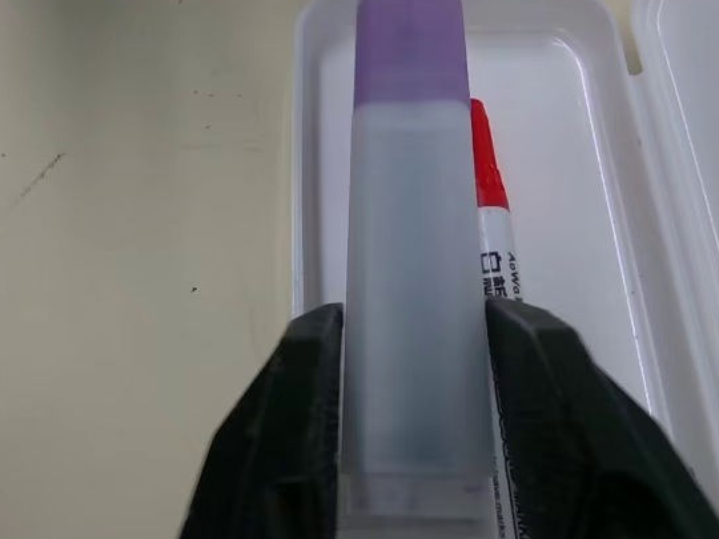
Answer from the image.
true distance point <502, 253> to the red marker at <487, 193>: 1.5 centimeters
